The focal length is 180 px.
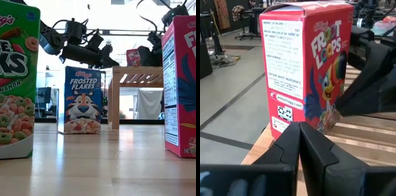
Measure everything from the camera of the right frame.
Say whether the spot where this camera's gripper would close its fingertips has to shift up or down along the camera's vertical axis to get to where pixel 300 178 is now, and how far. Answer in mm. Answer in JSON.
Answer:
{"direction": "down", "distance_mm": 46}

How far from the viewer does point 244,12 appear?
505.1 centimetres

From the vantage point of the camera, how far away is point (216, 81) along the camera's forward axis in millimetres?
2928

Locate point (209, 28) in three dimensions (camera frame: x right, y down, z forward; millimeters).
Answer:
(-1934, -1529, 3700)

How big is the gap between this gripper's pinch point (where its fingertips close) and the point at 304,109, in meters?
0.034

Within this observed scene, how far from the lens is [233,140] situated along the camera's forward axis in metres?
1.668

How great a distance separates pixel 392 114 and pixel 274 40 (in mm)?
174

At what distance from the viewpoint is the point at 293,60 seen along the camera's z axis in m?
0.127

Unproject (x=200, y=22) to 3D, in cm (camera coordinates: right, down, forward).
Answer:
(-196.8, -151.9, 339.3)

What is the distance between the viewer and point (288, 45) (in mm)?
124

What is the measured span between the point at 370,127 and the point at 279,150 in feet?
0.526

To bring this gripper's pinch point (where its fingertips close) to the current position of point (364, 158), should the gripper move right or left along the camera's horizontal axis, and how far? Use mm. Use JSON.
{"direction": "right", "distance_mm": 58}

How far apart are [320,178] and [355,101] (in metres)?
0.119

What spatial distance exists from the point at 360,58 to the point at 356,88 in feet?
0.293

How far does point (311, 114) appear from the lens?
5.95 inches

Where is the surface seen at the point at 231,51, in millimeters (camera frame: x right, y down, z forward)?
(-1764, -1224, 4568)

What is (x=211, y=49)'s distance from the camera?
3.875m

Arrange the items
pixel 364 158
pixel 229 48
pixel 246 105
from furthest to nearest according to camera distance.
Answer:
1. pixel 229 48
2. pixel 246 105
3. pixel 364 158

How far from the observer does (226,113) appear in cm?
207.0

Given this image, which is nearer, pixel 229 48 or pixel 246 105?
pixel 246 105

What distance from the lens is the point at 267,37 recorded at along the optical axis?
5.12 inches

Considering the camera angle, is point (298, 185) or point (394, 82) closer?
point (298, 185)

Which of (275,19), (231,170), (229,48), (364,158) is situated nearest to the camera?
(231,170)

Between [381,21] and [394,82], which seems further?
[381,21]

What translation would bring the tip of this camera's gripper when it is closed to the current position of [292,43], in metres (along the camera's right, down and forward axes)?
(-0.005, -0.057, 0.011)

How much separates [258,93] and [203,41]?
6.391ft

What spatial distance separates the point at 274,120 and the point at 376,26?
1875 millimetres
